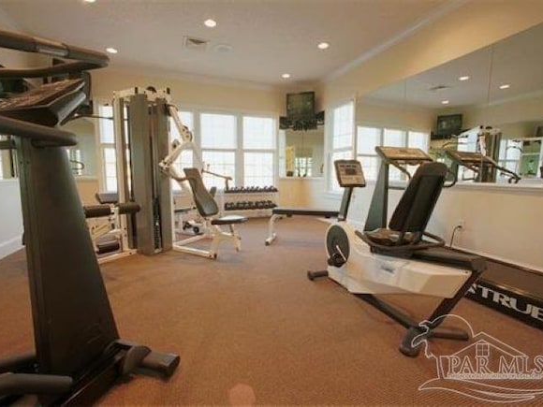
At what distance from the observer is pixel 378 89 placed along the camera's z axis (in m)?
4.72

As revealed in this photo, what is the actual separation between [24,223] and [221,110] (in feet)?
18.2

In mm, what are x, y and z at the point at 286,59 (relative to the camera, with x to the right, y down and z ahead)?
(249, -2572, 5021)

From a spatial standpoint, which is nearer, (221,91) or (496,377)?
(496,377)

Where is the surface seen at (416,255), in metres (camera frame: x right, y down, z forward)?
(0.93, 0.34, 1.83)

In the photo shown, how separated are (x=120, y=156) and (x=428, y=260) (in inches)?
137

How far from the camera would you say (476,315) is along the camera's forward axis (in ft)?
6.91

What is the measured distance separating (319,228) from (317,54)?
3.03 meters

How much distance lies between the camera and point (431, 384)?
1.42 m

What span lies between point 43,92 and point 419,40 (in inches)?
176

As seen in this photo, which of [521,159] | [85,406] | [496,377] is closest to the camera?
[85,406]

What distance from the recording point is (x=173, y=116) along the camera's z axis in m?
3.51

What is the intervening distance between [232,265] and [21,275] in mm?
2116

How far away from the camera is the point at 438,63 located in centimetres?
370

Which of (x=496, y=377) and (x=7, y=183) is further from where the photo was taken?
(x=7, y=183)

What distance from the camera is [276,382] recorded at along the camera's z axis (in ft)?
4.60

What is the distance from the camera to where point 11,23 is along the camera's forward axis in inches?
143

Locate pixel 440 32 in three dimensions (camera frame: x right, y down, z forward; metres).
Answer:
(2.14, -2.18, 3.63)

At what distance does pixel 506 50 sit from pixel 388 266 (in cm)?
286

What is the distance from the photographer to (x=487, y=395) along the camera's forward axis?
1.37 metres

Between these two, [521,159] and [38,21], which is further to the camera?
[38,21]

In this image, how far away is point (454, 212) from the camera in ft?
11.4

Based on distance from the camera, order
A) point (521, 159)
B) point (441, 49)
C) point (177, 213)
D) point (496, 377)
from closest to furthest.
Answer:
1. point (496, 377)
2. point (521, 159)
3. point (441, 49)
4. point (177, 213)
